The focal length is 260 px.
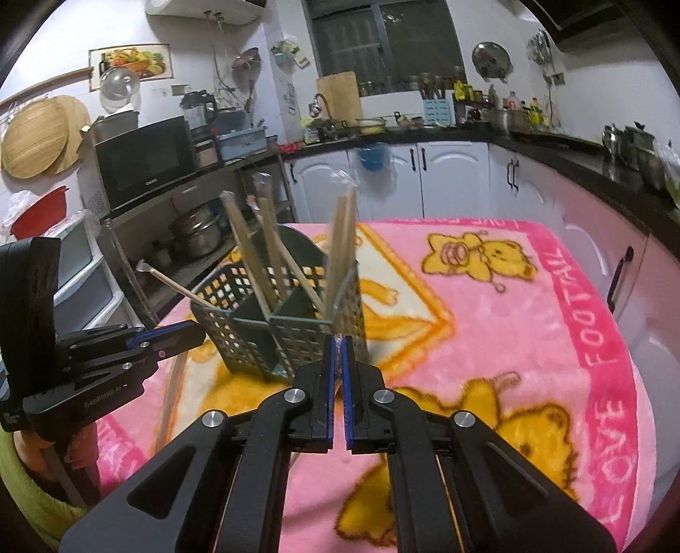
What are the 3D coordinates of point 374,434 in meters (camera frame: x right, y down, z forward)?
(0.011, 0.045, 0.067)

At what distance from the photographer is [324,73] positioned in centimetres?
164.6

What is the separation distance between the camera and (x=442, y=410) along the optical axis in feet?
0.697

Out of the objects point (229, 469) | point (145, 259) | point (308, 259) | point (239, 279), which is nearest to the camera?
point (229, 469)

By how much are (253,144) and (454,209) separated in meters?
1.250

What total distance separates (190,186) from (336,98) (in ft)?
4.528

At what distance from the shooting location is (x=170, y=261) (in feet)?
3.468

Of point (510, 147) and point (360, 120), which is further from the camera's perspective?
point (360, 120)

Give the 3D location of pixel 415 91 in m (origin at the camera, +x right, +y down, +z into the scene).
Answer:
(0.573, -1.375, 1.482)

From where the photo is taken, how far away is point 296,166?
5.075 feet

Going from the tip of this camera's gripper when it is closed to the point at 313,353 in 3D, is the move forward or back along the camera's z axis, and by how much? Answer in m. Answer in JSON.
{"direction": "forward", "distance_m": 0.098}

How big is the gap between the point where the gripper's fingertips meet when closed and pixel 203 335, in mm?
111

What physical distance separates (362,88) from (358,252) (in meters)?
1.822

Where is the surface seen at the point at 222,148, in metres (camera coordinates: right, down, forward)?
(-0.595, -0.676, 1.129)

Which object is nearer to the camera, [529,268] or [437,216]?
[529,268]

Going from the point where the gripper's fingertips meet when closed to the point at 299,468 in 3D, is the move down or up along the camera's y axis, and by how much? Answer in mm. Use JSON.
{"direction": "down", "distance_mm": 136}

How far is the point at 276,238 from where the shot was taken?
9.63 inches

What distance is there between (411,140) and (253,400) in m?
1.424

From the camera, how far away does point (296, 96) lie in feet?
5.698

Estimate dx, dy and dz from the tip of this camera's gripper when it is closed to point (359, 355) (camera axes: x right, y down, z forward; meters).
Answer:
(0.022, 0.043, 0.136)

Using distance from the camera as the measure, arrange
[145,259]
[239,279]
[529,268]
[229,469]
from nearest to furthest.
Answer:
[229,469] → [239,279] → [529,268] → [145,259]

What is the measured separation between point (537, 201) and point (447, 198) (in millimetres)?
774

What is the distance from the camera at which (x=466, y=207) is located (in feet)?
4.425

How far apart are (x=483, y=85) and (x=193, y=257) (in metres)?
2.130

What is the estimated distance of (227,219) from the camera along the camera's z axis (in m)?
1.391

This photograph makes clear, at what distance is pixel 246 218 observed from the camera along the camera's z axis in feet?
4.915

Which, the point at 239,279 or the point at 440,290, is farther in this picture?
the point at 440,290
